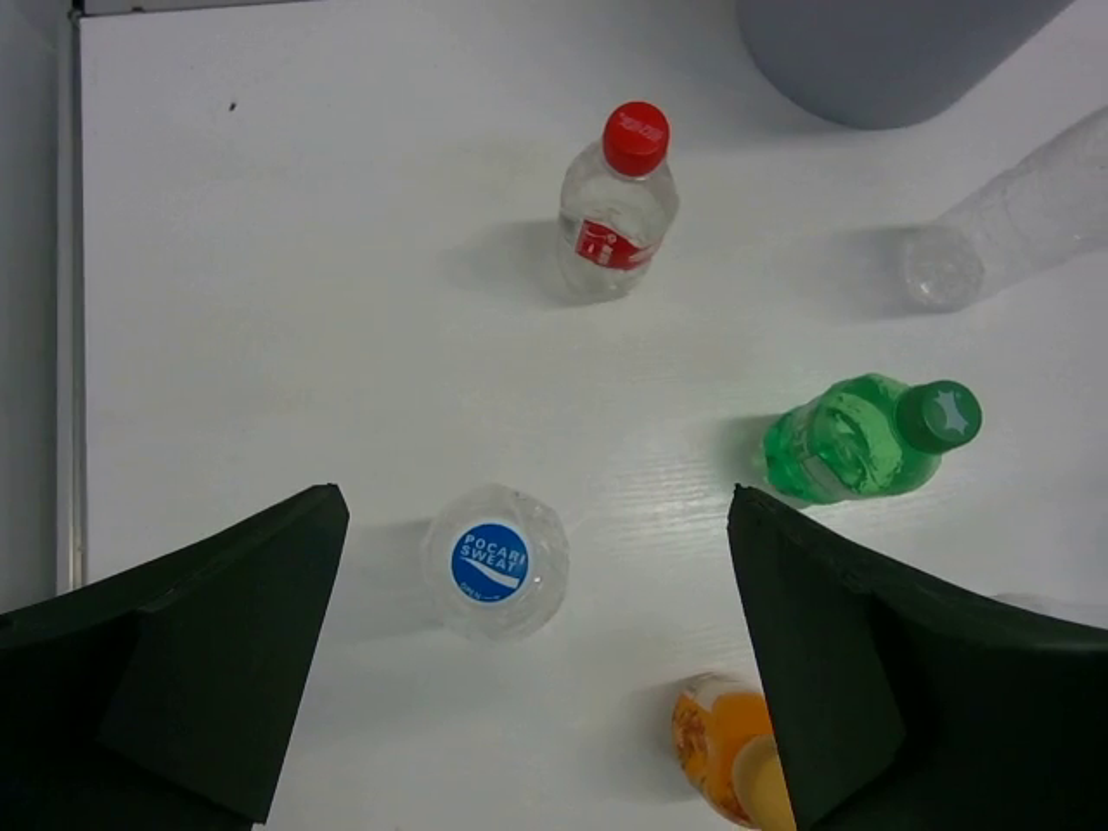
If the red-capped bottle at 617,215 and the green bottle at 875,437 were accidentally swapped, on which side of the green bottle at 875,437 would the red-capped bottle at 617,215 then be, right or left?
right
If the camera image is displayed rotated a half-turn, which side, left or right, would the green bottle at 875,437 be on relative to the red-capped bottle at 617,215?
left
